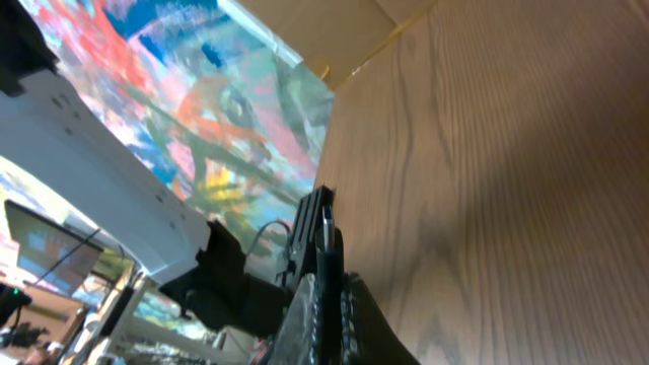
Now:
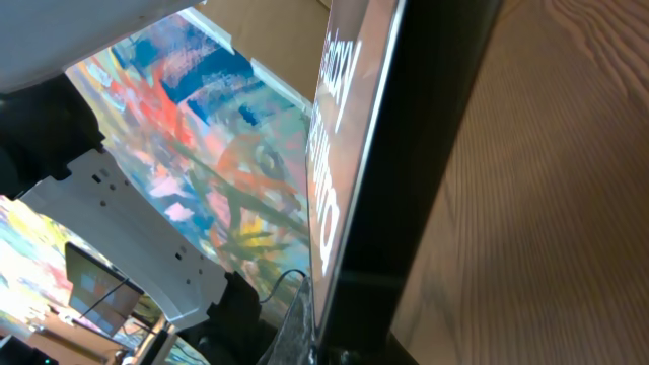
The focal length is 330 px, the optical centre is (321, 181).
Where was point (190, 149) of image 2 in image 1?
[145, 94]
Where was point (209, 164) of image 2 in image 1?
[169, 111]
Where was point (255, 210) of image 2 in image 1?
[221, 161]
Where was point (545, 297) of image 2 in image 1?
[560, 237]
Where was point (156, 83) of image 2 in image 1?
[99, 13]
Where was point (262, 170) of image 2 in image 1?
[228, 118]
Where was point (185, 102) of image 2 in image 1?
[136, 38]
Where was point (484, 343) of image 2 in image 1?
[494, 284]
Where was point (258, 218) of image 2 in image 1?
[224, 169]
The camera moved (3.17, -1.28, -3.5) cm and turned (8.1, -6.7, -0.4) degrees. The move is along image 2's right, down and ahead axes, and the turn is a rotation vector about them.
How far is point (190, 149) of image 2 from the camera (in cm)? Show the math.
In image 1: (145, 94)
Lens distortion: small
With the camera's turn undone = (145, 94) rotated by (-8.1, 6.7, 0.4) degrees = (196, 145)
Parallax in x = 196 - 190 = 6 px, too small to triangulate
Depth by eye: about 107.2 cm
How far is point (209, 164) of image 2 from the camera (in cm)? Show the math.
In image 1: (169, 111)
Lens distortion: small
With the camera's turn undone = (169, 111) rotated by (-8.1, 6.7, 0.4) degrees = (216, 160)
Parallax in x = 216 - 209 = 7 px, too small to triangulate
Depth by eye: about 109.7 cm
